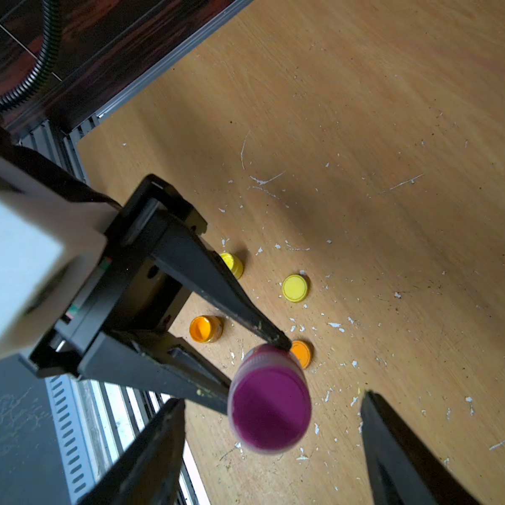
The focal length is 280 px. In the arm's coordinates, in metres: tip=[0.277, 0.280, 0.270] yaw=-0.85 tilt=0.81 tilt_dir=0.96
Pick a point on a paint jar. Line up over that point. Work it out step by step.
Paint jar: at (268, 395)
Spot straight below the gripper: (277, 403)
Offset right in the picture ≈ -0.004 m
Offset up in the picture ≈ 0.003 m
Picture right, in the arm's axes = (cos(yaw), sin(yaw)) = (cos(-0.85), sin(-0.85)) = (0.660, -0.751)
Picture up, in the arm's axes = (-sin(yaw), cos(yaw)) = (0.751, 0.660)
Move = offset right × picture right + offset up × picture up = -0.004 × (0.660, -0.751) + 0.003 × (0.751, 0.660) = (0.000, 0.005) m
New position = tip + move = (0.277, 0.280) + (0.000, 0.005) = (0.277, 0.285) m
Distance to move = √(0.000² + 0.005²) = 0.005 m
Lined up to begin with (within 0.02 m)? 0.005 < 0.02, so yes
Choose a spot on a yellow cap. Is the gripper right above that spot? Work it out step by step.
Yellow cap: at (296, 288)
Spot straight below the gripper: (277, 403)
Offset right in the picture ≈ -0.024 m, ignoring height (the point only appears right of the landing spot because of the viewpoint)
Offset up in the picture ≈ 0.088 m
Picture right, in the arm's axes = (cos(yaw), sin(yaw)) = (cos(-0.85), sin(-0.85)) = (0.660, -0.751)
Picture up, in the arm's axes = (-sin(yaw), cos(yaw)) = (0.751, 0.660)
Move = offset right × picture right + offset up × picture up = -0.024 × (0.660, -0.751) + 0.088 × (0.751, 0.660) = (0.050, 0.076) m
New position = tip + move = (0.277, 0.280) + (0.050, 0.076) = (0.327, 0.356) m
Distance to move = √(0.050² + 0.076²) = 0.091 m
Lined up (within 0.02 m)? 0.091 ≥ 0.02, so no
